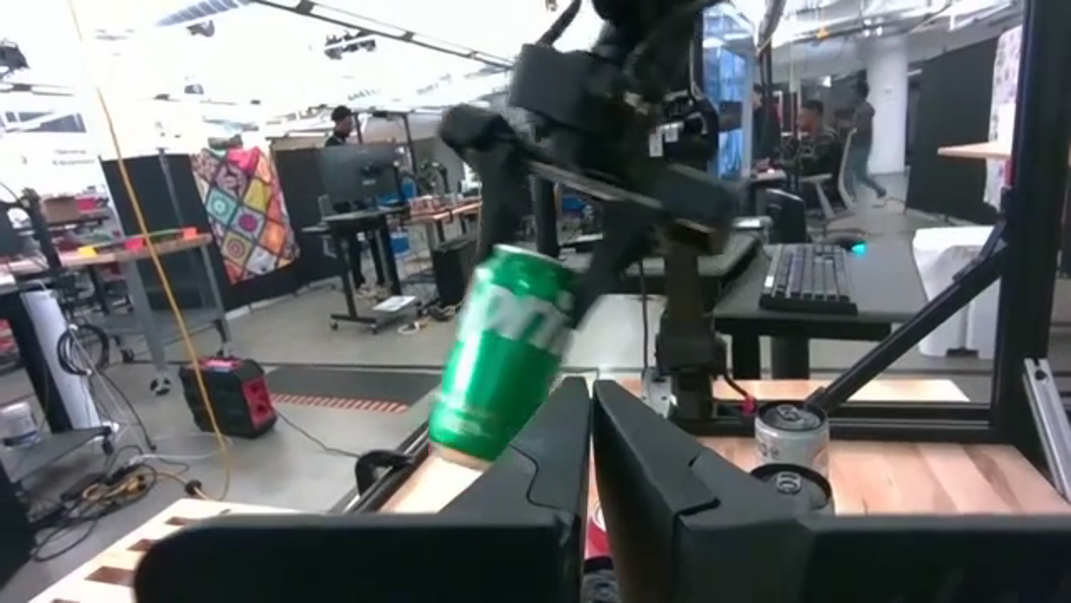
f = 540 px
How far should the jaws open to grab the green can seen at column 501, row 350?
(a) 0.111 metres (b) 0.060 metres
b
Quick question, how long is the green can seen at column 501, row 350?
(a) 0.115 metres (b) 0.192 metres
a
